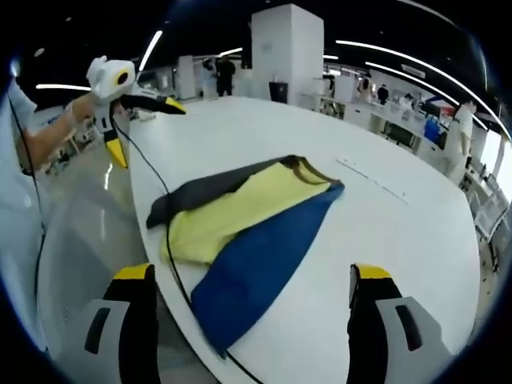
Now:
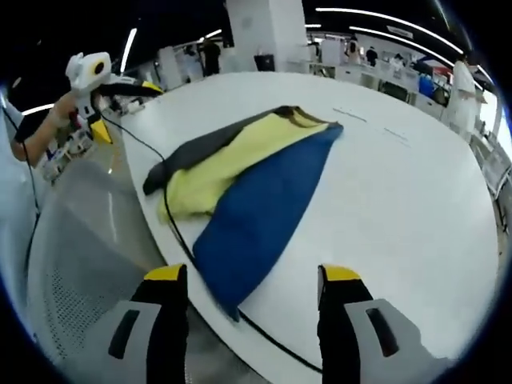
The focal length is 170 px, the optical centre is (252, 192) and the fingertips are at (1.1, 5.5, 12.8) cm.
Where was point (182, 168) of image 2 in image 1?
[185, 209]
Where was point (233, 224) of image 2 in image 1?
[228, 279]
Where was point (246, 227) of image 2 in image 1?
[240, 283]
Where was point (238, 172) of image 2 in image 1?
[240, 229]
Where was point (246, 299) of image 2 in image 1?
[234, 344]
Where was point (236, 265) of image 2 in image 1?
[228, 316]
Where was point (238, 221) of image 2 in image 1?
[233, 276]
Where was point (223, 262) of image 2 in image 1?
[217, 312]
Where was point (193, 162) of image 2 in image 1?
[197, 204]
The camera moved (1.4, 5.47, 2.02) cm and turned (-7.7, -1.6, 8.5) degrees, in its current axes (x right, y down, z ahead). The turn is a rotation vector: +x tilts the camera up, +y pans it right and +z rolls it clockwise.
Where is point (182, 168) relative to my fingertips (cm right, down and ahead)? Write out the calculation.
Match in image 1: (185, 209)
Lens distortion: too large to triangulate
Depth ≈ 30.4 cm
Right of the camera ≈ -13.5 cm
Down from the camera ≈ -4.6 cm
From the fingertips = (right, down, depth) - fingertips = (-13.5, -4.6, 30.4) - (1.1, 5.5, 12.8) = (-14.6, -10.1, 17.6) cm
Is that point where the fingertips would close? no
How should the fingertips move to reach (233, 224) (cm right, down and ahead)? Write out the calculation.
Match in image 1: (228, 279)
Lens distortion: too large to triangulate
Depth ≈ 20.1 cm
Right of the camera = (x - centre x) · depth / focal length = (233 - 252) · 20.1 / 170 = -2.2 cm
Down from the camera = (y - centre y) · depth / focal length = (224 - 192) · 20.1 / 170 = 3.8 cm
From the fingertips = (right, down, depth) - fingertips = (-2.2, 3.8, 20.1) - (1.1, 5.5, 12.8) = (-3.3, -1.7, 7.3) cm
Is that point where the fingertips would close? no
